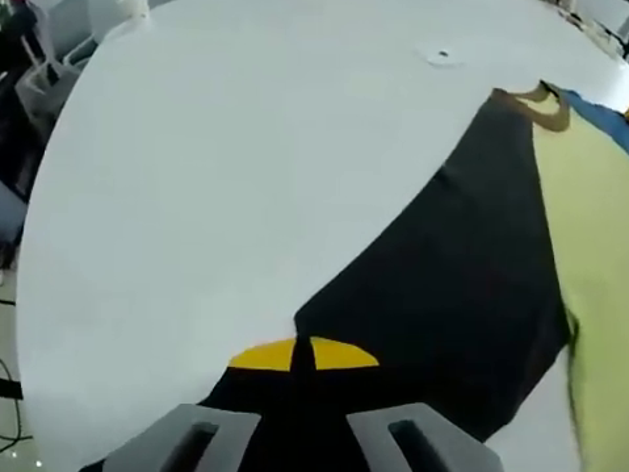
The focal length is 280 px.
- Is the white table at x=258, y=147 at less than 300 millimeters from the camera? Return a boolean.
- True
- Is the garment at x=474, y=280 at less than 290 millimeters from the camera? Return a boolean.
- True
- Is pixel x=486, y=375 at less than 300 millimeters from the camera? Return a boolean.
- True
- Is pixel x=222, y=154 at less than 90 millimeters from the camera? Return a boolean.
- False
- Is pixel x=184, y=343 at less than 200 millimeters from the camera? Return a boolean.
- True
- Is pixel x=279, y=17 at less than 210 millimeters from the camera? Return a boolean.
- False
